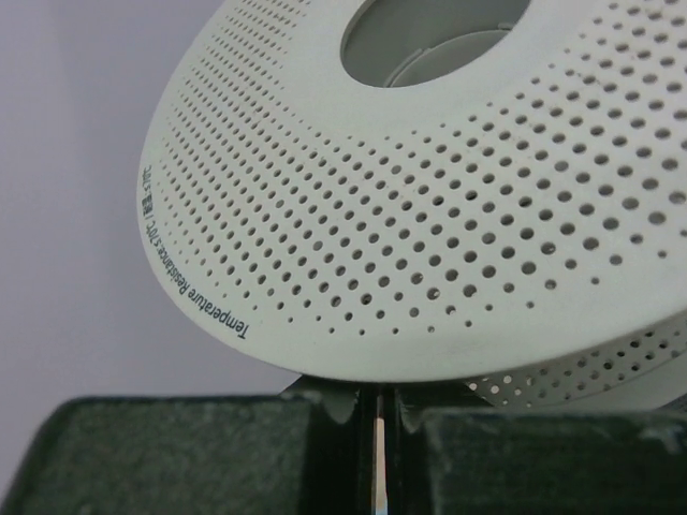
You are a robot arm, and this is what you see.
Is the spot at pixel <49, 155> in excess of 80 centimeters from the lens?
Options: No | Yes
No
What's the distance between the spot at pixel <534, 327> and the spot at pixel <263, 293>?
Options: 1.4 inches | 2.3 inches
2.3 inches
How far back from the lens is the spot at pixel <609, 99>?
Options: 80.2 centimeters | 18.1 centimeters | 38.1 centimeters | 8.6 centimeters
8.6 centimeters
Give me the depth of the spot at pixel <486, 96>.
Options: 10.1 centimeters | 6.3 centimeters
10.1 centimeters
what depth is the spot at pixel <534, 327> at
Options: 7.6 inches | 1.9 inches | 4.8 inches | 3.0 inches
3.0 inches
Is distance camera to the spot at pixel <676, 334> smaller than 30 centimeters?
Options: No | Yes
Yes
